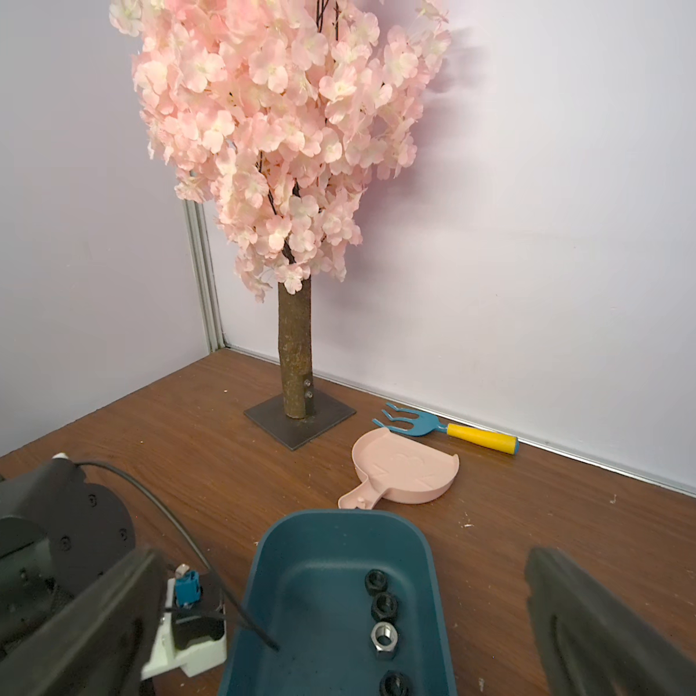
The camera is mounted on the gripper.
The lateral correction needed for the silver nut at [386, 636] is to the right.
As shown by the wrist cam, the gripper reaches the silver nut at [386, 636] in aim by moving down.
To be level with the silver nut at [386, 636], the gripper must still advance 15.4 centimeters.
